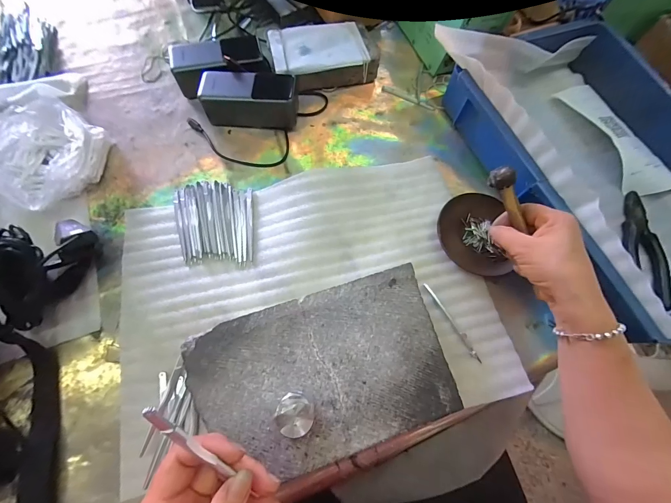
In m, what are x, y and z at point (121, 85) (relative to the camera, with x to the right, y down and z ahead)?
(-0.333, -0.259, 0.482)

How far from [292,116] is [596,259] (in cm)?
41.5

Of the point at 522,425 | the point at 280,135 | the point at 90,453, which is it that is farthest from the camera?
the point at 522,425

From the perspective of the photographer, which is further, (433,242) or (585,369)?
(433,242)

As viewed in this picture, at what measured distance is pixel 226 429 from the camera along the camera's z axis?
0.915ft

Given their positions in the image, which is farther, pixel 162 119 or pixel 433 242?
pixel 162 119

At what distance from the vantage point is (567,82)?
1.727 feet

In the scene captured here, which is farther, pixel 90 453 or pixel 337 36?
pixel 337 36

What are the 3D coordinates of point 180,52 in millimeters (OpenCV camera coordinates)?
(-221, -284, 441)

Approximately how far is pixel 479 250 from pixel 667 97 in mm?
360

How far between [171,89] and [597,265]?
2.038ft

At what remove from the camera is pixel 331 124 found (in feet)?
1.559

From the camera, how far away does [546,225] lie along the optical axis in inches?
12.44

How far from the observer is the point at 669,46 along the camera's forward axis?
0.514 m

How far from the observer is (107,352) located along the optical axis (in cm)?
35.0

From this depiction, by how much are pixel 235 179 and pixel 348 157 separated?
0.543 ft

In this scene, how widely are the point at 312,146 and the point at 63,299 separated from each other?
0.368m

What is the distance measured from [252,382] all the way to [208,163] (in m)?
0.305

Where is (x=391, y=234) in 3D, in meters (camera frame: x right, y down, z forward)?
(0.075, -0.023, 0.416)

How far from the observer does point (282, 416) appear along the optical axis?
269mm

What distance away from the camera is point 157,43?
1.707ft

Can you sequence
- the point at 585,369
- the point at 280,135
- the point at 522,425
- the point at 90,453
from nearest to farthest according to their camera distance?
the point at 585,369
the point at 90,453
the point at 280,135
the point at 522,425

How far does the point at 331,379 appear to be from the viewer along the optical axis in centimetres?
29.8
